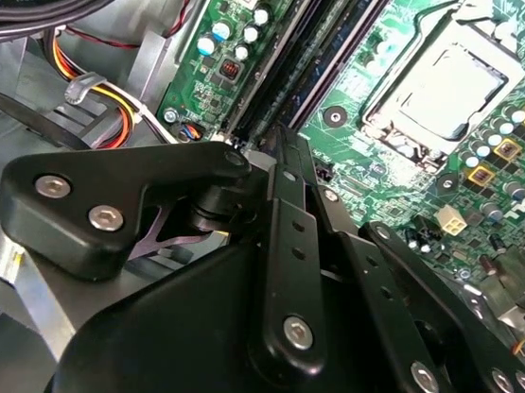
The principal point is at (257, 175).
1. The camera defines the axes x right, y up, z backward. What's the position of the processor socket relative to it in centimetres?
[9.2, 4.9, -17.1]
